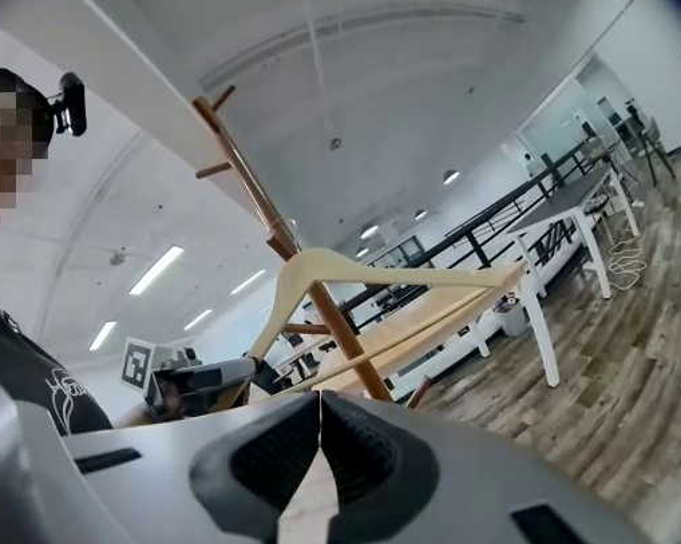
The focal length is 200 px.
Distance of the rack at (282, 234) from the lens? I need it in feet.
That's 1.1 ft.
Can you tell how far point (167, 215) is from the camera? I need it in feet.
It's about 7.9 ft away.
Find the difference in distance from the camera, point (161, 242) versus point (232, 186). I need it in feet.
About 4.6 ft.
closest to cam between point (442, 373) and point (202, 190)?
The closer one is point (442, 373).
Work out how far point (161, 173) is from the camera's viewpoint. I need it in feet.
About 6.0 ft from the camera.
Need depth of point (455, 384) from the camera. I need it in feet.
About 4.4 ft.
